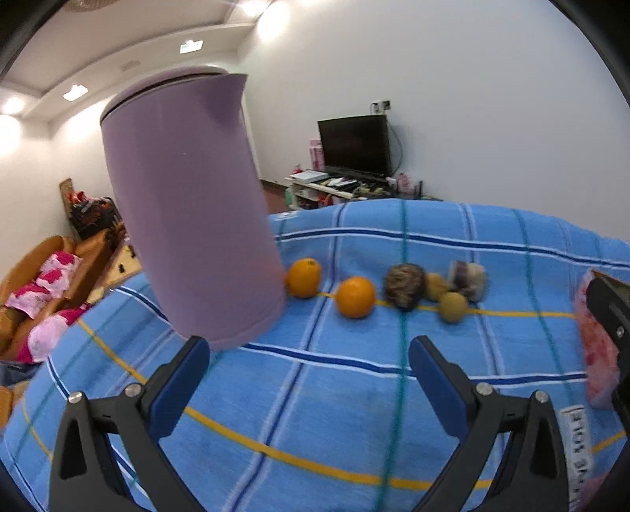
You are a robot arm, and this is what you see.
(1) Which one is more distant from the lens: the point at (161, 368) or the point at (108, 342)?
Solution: the point at (108, 342)
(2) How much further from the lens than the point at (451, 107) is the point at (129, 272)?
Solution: 191 mm
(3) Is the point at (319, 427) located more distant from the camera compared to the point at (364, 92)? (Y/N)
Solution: N
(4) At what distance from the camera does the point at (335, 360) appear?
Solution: 174 mm
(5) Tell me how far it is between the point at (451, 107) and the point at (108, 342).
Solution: 1640 mm
